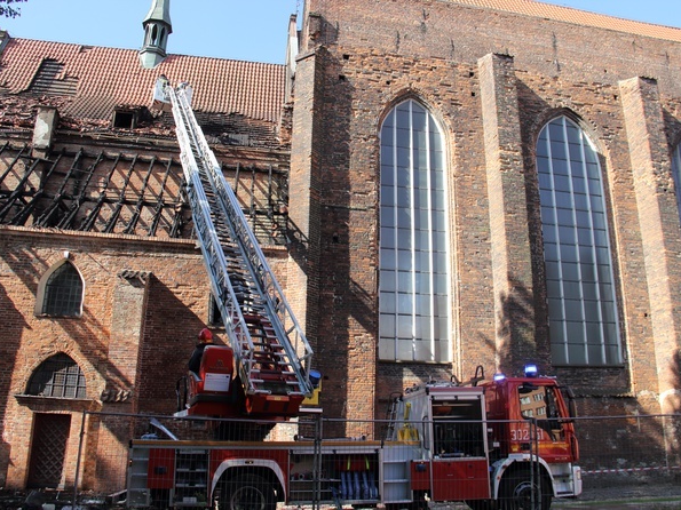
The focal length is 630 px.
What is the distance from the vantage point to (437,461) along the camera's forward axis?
8708mm

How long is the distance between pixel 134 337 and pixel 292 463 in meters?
5.75

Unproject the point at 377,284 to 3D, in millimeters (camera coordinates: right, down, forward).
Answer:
(861, 685, 14868)

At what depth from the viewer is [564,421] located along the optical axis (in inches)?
366

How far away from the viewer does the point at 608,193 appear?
17.2 meters

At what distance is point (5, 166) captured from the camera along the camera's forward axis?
58.6 ft

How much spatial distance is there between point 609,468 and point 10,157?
17.7 metres

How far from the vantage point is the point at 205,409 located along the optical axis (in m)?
8.92

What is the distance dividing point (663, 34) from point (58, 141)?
20563 mm

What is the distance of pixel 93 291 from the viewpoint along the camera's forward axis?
13575 mm

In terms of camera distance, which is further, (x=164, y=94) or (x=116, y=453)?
(x=164, y=94)

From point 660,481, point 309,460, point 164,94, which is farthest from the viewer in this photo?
point 164,94

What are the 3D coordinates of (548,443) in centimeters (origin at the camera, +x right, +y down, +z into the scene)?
(304, 275, 922)

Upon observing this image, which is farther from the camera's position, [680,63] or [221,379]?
[680,63]

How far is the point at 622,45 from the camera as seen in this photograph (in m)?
18.6

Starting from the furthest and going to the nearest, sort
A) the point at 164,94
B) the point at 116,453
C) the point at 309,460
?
the point at 164,94 > the point at 116,453 > the point at 309,460

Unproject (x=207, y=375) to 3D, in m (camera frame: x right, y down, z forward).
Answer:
(-1.86, 1.69, 8.89)

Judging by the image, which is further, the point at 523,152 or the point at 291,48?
the point at 291,48

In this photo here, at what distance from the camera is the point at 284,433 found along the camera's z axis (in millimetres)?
12087

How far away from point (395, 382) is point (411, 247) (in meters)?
3.35

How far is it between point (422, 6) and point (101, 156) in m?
9.96

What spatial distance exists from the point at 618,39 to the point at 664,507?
13.8 meters

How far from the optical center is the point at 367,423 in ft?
44.0
